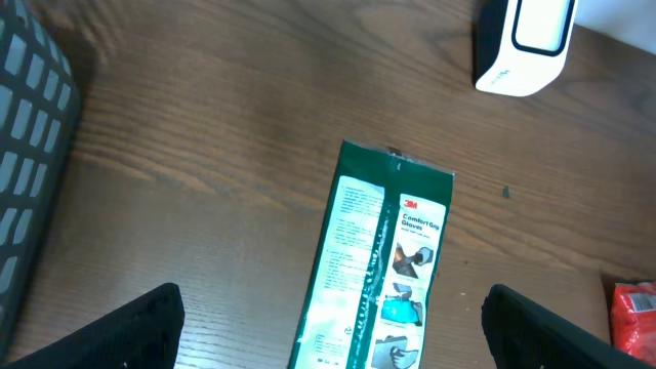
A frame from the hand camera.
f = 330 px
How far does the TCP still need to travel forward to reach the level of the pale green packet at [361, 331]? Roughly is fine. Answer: roughly 17cm
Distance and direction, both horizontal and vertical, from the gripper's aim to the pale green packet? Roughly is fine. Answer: right: 3cm and down: 21cm
